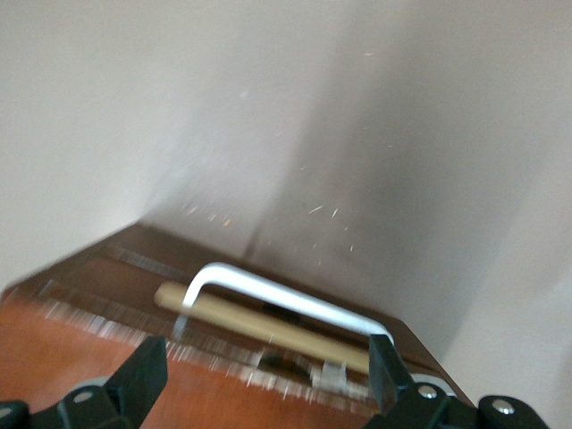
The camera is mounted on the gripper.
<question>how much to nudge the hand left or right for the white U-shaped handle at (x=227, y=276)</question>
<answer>From here, 1.3 in to the left.</answer>
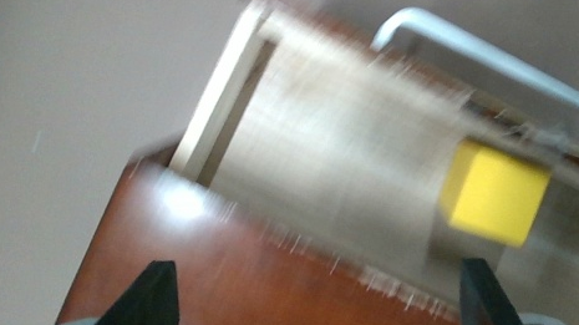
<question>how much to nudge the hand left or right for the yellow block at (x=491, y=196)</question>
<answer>From here, 4.0 in to the right.</answer>
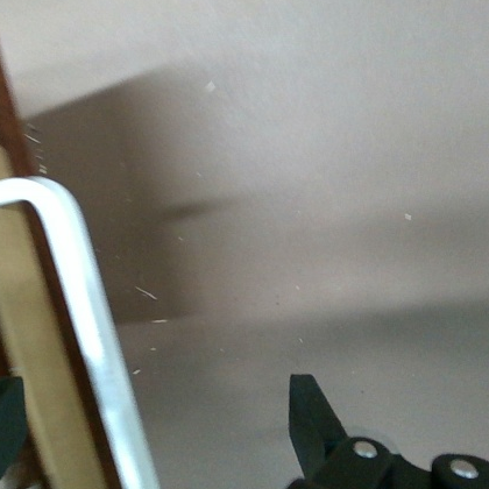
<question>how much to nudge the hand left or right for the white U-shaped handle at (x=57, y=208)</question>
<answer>From here, 1.3 in to the left.</answer>
